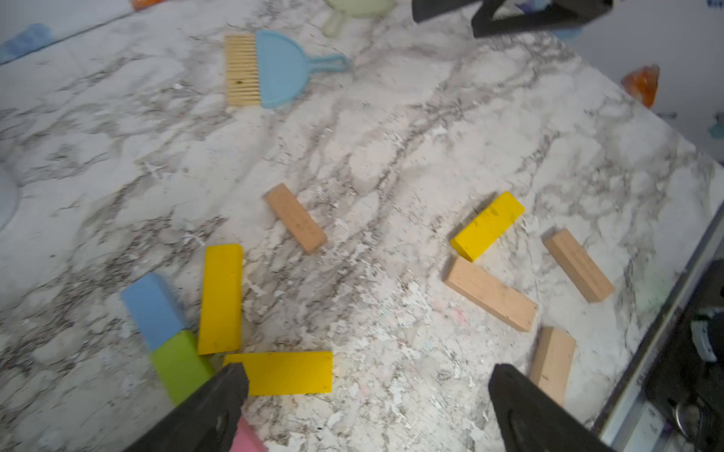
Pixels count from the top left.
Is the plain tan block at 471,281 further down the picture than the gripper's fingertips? no
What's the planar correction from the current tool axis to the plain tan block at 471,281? 10.7 centimetres right, 7.0 centimetres down
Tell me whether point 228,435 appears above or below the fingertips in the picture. below
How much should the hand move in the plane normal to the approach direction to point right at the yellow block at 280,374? 7.2 centimetres left, 11.1 centimetres down
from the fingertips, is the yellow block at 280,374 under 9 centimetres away no
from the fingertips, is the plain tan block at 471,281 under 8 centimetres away no
